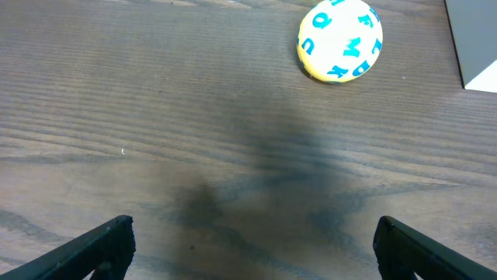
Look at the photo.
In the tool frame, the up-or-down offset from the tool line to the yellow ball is 6.3cm up.
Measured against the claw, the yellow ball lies right.
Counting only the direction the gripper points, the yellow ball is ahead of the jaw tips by 11.9cm.
